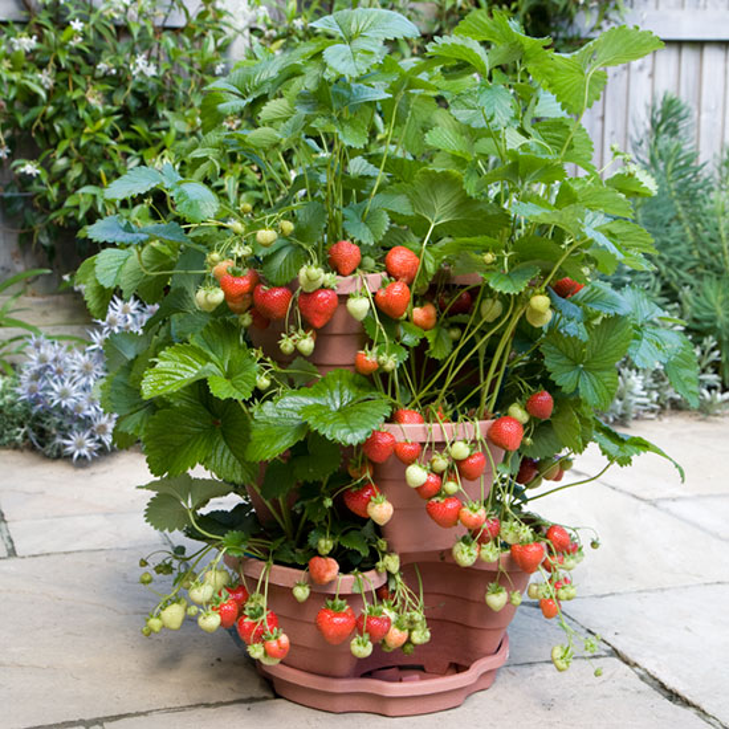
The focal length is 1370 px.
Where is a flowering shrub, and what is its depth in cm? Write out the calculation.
Pixel: (73, 387)
Endpoints: (43, 452), (115, 298)
Size in pixels = √((115 - 43)² + (452 - 298)²) = 170 px
True size ≈ 28.8 cm
Depth = focal length × true size / size in pixels = 1370 × 28.8 / 170 = 232.1 cm
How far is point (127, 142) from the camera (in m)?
2.764
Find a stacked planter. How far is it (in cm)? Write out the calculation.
Pixel: (419, 553)
Endpoints: (359, 279), (411, 712)
Size in pixels = √((411 - 359)² + (712 - 279)²) = 436 px
True size ≈ 41.4 cm
Depth = focal length × true size / size in pixels = 1370 × 41.4 / 436 = 130.1 cm
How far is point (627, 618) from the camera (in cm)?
155.5
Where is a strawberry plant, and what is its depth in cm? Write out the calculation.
Pixel: (379, 317)
Endpoints: (257, 656), (496, 15)
Size in pixels = √((496 - 257)² + (656 - 15)²) = 684 px
True size ≈ 63.8 cm
Depth = focal length × true size / size in pixels = 1370 × 63.8 / 684 = 127.8 cm
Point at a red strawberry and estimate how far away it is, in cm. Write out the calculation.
Pixel: (336, 620)
Endpoints: (334, 644), (337, 599)
Size in pixels = √((337 - 334)² + (644 - 599)²) = 45 px
True size ≈ 4.1 cm
Depth = focal length × true size / size in pixels = 1370 × 4.1 / 45 = 124.8 cm
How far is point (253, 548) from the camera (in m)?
1.320
